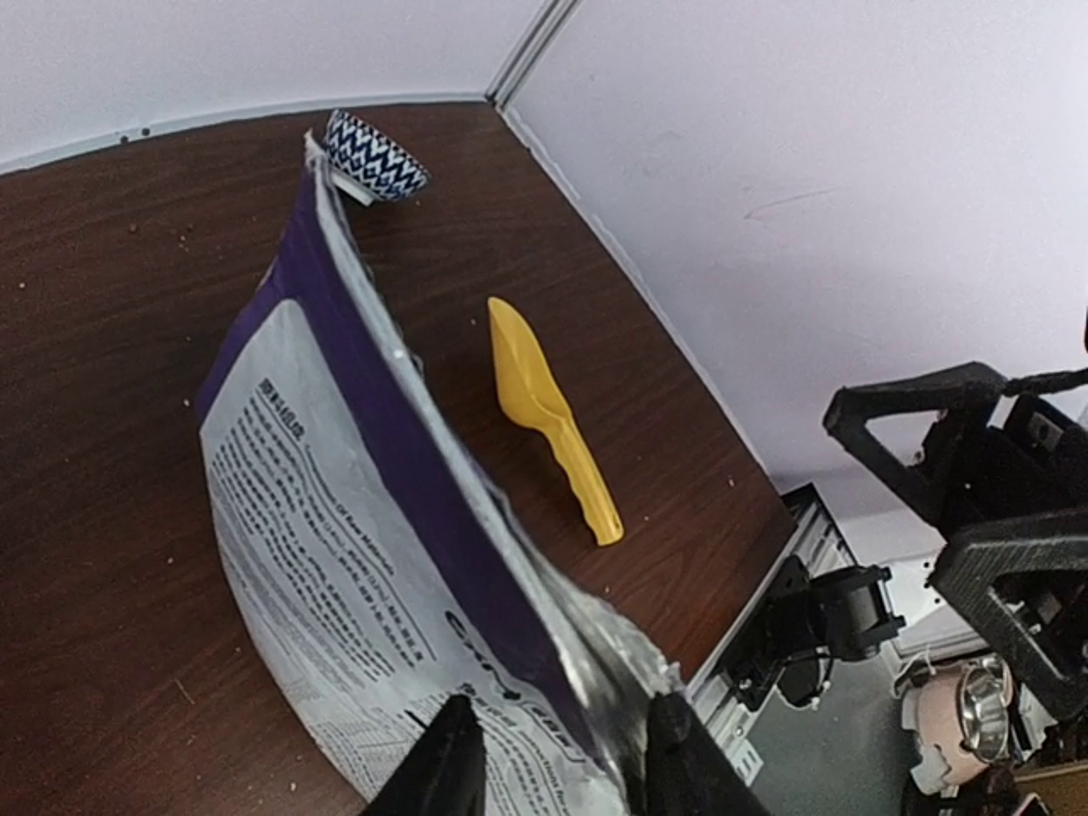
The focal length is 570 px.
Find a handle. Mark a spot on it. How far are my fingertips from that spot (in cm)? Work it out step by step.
Where the fingertips would meet: at (564, 721), depth: about 9.3 cm
Handle: at (568, 446), depth: about 47.5 cm
Ahead = object depth - fingertip depth = 47.5 - 9.3 = 38.2 cm
Right of the fingertips: about 0.7 cm
Down from the fingertips: about -3.6 cm
Straight-line distance = sqrt(ahead^2 + right^2 + down^2) = sqrt(38.2^2 + 0.7^2 + (-3.6)^2) = 38.4 cm
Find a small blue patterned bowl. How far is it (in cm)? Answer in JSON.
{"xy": [376, 169], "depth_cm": 44.5}
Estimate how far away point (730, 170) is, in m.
0.611
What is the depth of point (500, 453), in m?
0.478
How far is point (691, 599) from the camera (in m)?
0.522
